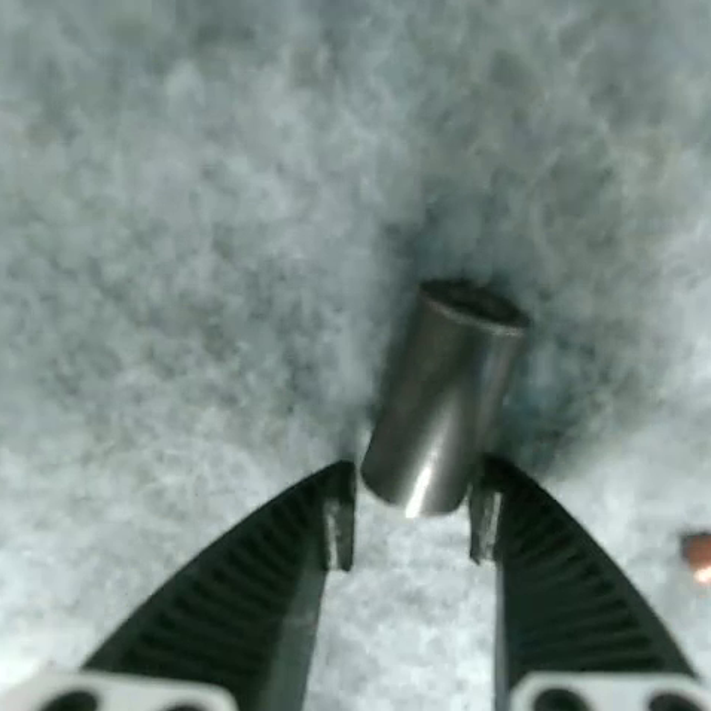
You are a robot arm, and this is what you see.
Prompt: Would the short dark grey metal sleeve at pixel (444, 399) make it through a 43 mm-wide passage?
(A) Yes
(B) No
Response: A

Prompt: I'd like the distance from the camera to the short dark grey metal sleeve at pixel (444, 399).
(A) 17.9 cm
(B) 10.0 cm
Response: B

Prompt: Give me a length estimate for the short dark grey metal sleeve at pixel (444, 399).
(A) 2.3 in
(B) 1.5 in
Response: B

